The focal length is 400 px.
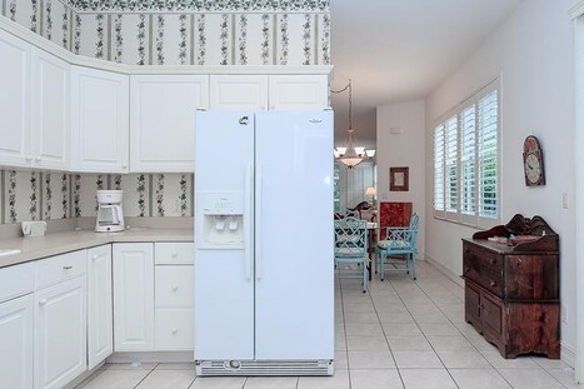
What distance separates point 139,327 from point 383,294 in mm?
2790

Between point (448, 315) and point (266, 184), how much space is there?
7.84 feet

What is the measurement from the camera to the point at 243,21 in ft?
11.2

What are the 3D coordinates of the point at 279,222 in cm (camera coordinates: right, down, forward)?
(-7, 18, 259)

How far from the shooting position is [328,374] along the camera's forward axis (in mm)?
2590

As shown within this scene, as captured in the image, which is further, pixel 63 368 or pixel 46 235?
pixel 46 235

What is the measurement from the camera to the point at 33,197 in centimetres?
301

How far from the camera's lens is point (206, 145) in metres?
2.64

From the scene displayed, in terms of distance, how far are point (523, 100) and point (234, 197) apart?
259cm

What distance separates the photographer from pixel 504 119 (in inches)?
145

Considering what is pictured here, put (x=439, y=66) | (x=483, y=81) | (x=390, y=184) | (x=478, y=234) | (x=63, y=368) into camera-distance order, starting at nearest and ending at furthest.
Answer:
1. (x=63, y=368)
2. (x=478, y=234)
3. (x=483, y=81)
4. (x=439, y=66)
5. (x=390, y=184)

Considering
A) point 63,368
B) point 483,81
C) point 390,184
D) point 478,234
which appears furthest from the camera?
point 390,184

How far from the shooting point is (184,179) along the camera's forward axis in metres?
3.44

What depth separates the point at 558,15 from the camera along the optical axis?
8.81 ft

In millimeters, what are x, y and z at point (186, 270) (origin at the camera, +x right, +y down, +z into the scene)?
(-711, 524, 2828)

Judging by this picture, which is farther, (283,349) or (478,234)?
(478,234)

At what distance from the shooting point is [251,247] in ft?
8.45

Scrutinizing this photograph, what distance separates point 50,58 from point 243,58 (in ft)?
4.44

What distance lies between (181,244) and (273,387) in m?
1.11

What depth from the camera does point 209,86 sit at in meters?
3.19

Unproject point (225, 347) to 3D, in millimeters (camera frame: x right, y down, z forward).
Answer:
(-417, 980, 2626)

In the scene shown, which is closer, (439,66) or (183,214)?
(183,214)

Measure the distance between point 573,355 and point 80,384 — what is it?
126 inches
